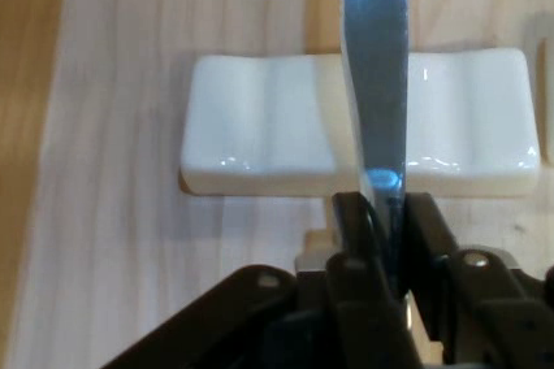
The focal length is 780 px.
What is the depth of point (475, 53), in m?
0.247
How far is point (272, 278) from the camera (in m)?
0.133
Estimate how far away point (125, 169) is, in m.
0.264
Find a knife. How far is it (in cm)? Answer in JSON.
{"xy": [376, 0], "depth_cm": 17.3}
